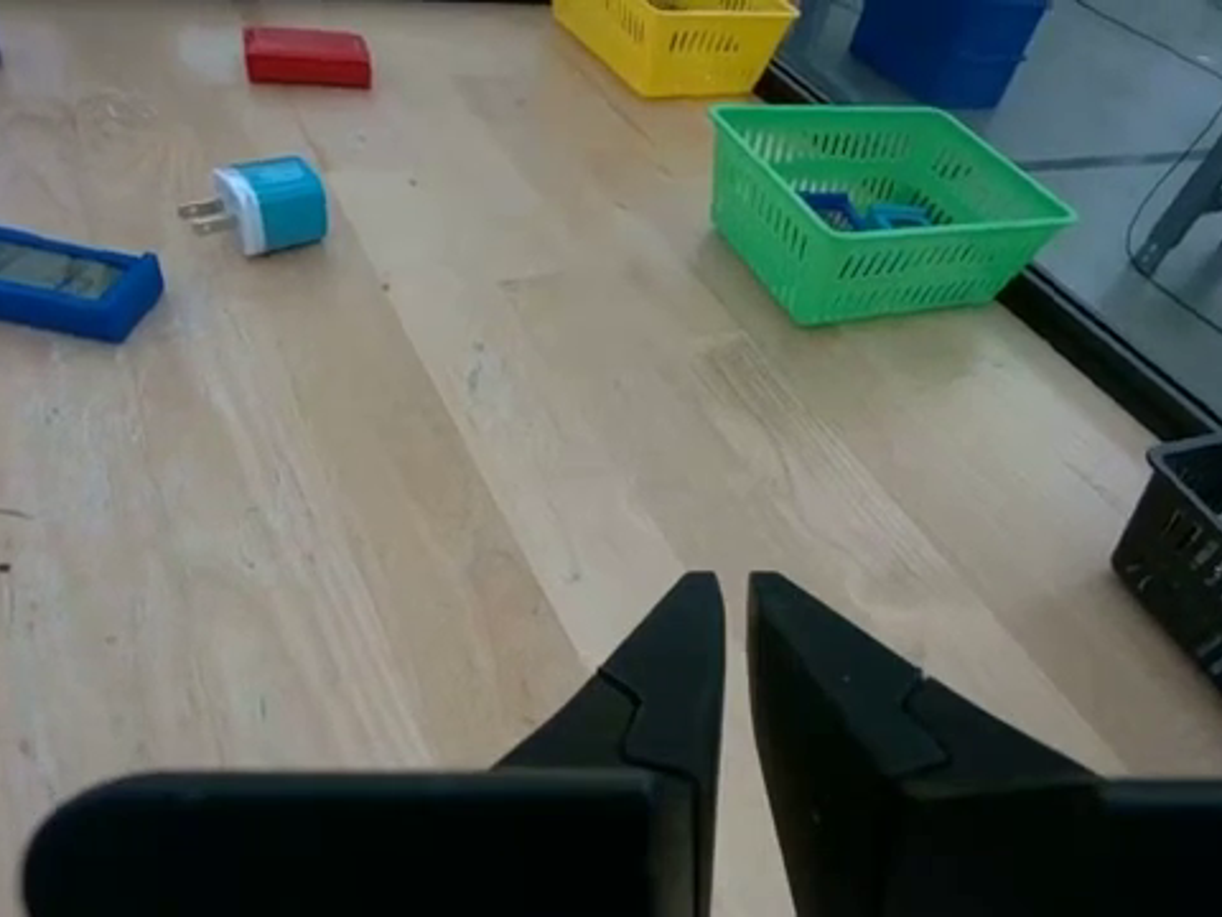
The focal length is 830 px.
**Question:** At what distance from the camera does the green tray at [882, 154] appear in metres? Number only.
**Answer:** 0.448

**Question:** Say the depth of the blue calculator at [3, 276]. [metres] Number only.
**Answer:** 0.277

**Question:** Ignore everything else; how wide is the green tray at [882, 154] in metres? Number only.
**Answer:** 0.171

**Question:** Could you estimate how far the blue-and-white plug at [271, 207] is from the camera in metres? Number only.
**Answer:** 0.319

